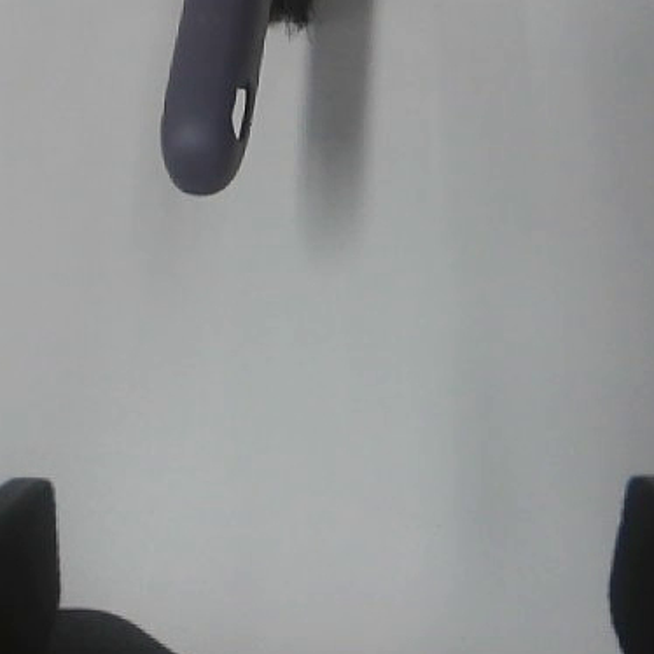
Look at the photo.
<question>Up-down offset from the TCP line to the brush handle at column 221, row 37, per the wrist camera? Reply in plain English.</question>
<answer>Should be 2.1 inches up.</answer>
<question>Based on this wrist cam shot, is the brush handle at column 221, row 37 left of where the TCP is now? Yes or no?</question>
<answer>Yes.</answer>
<question>if the hand moves 5 inches straight ahead, does it still fall short of the brush handle at column 221, row 37
Yes or no?</question>
<answer>Yes.</answer>
